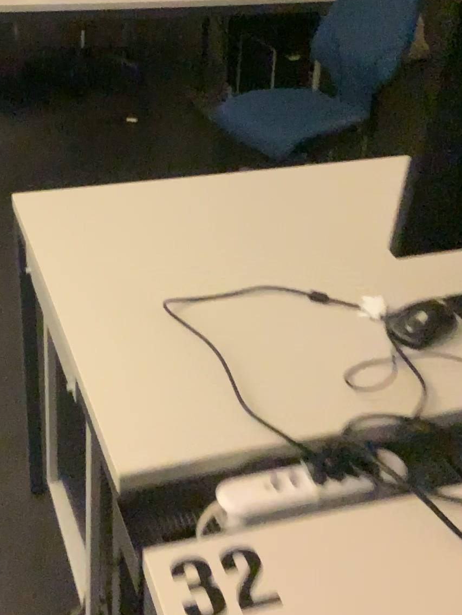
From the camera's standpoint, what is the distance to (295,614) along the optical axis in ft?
2.81

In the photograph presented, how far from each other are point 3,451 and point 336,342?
1.11 meters

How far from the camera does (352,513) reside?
98 cm

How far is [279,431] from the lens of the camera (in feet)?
3.58

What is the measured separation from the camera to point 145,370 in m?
1.17

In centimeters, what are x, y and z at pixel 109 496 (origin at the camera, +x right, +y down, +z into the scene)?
(-14, 22, 104)

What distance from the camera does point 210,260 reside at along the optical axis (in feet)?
4.72

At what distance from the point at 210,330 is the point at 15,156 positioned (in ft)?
8.60

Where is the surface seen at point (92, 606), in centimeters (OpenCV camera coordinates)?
(-24, 52, 154)

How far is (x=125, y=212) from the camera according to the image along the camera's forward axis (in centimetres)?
158

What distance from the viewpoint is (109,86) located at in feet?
14.6

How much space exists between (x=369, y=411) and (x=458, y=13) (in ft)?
1.66

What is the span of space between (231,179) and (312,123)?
1364mm

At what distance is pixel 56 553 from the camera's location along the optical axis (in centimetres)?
176

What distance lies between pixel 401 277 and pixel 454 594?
2.07 feet

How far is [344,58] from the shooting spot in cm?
315

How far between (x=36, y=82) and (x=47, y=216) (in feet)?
10.1

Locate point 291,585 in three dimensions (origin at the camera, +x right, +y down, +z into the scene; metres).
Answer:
(0.06, 0.27, 0.88)
